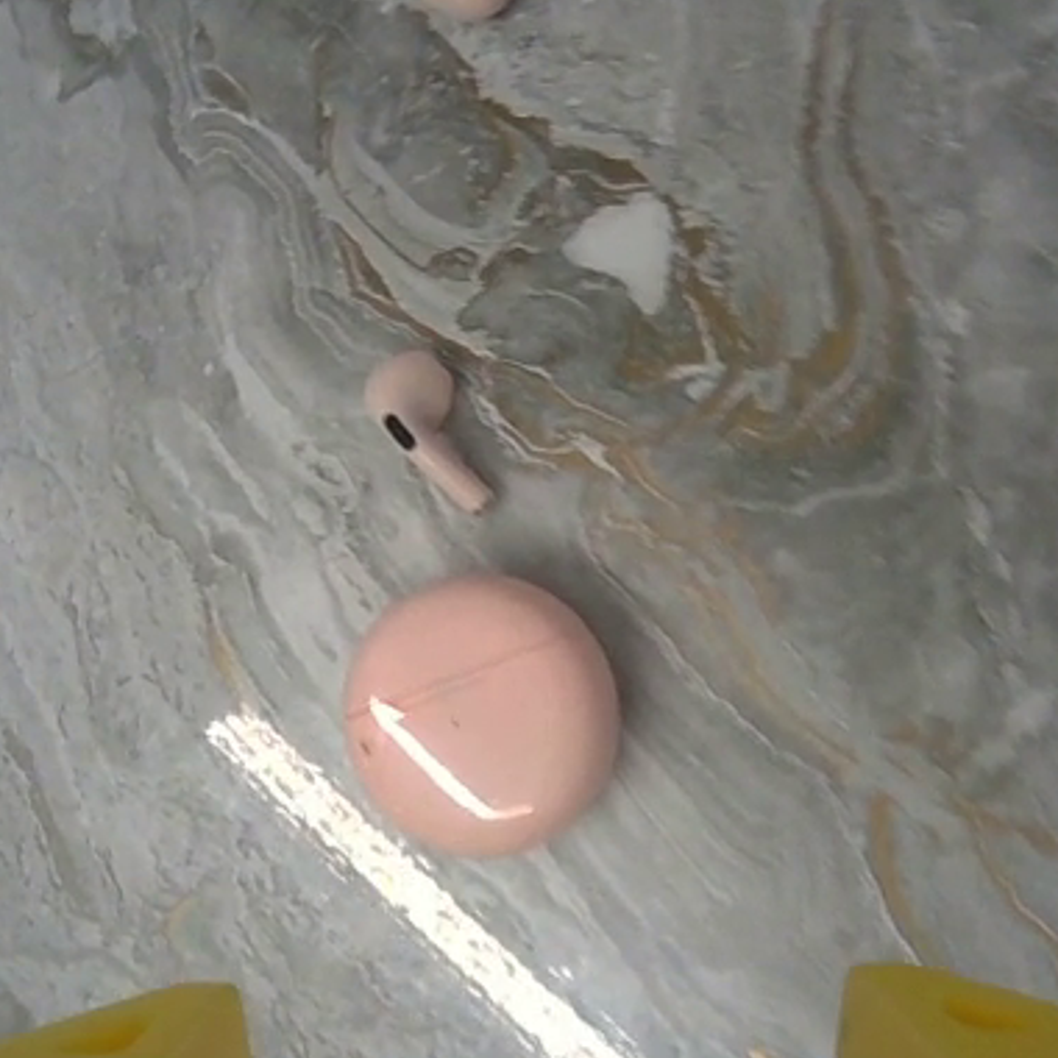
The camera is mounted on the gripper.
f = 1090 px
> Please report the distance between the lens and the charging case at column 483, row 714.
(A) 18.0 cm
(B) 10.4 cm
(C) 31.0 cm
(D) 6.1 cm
A
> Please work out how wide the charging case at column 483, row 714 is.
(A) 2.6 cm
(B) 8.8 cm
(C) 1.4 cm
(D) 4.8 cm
D
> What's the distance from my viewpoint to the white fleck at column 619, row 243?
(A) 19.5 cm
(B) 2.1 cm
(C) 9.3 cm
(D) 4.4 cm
A
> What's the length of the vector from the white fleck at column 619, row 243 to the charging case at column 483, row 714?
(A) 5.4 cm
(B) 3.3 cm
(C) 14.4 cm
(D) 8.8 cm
D
